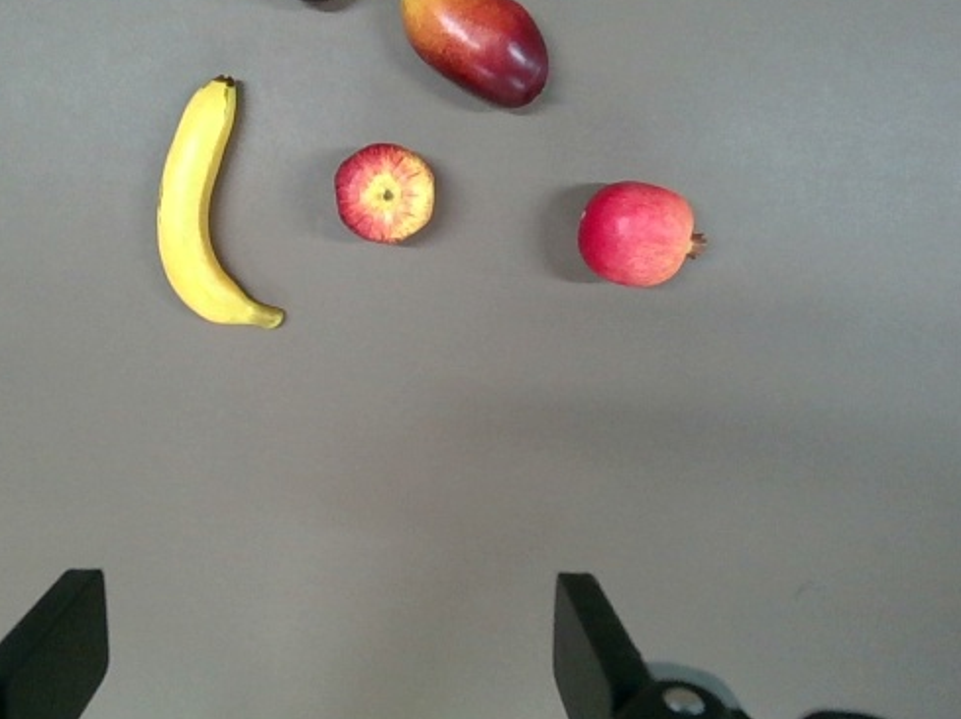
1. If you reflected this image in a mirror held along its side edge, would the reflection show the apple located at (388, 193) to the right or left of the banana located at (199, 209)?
left
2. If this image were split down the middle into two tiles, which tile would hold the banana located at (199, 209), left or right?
left
